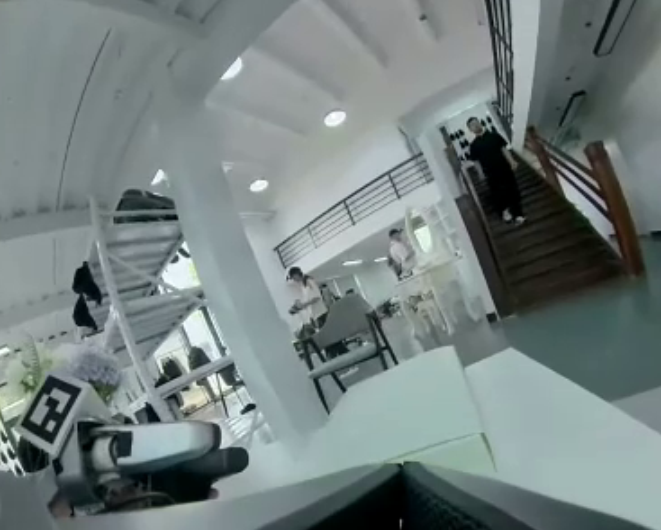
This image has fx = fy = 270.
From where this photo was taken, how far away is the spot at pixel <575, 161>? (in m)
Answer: 2.29
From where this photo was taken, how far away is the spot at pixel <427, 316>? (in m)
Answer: 3.28
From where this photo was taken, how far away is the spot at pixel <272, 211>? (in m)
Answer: 8.85
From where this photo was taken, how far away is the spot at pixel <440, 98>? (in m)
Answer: 6.32
